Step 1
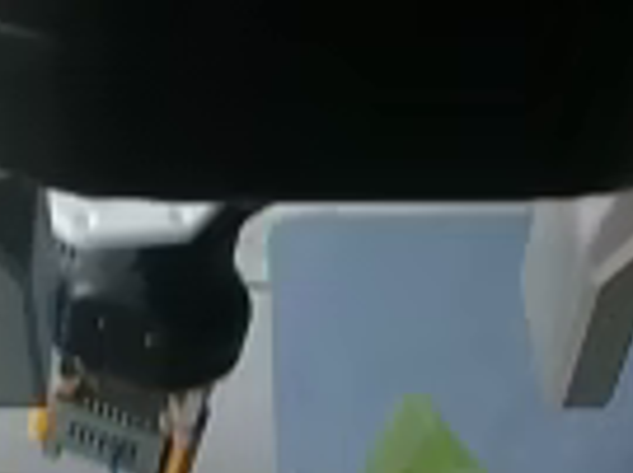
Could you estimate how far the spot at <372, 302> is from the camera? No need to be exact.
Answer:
1.10 m
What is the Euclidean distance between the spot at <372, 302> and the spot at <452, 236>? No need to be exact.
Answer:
0.11 m
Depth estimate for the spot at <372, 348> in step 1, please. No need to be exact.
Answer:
1.06 m
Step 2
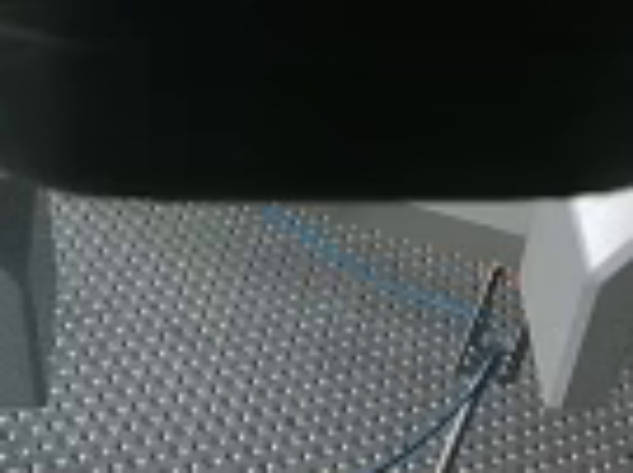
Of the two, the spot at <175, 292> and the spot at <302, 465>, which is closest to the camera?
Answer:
the spot at <302, 465>
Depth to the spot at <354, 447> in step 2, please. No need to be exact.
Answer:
0.83 m
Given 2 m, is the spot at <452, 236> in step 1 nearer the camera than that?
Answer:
yes
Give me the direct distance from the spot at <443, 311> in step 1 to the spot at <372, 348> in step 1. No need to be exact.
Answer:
0.07 m
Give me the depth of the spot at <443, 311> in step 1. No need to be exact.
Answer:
1.09 m
